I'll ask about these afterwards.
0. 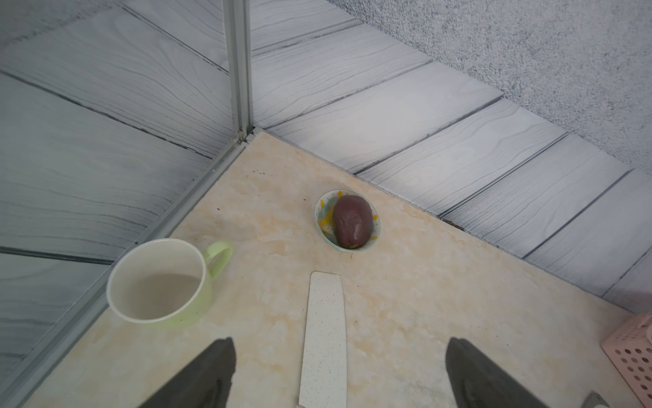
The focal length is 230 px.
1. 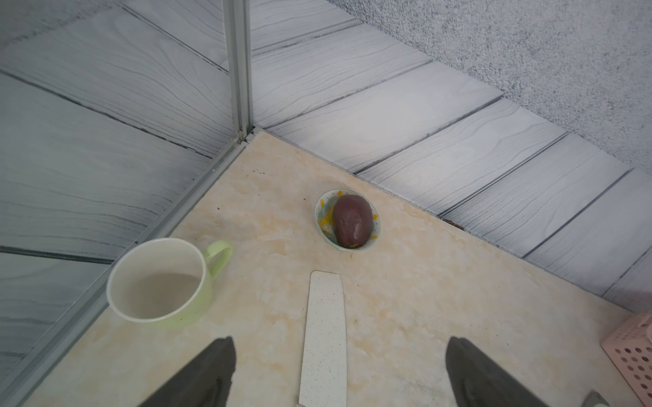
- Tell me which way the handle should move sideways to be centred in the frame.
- right
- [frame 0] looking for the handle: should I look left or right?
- left
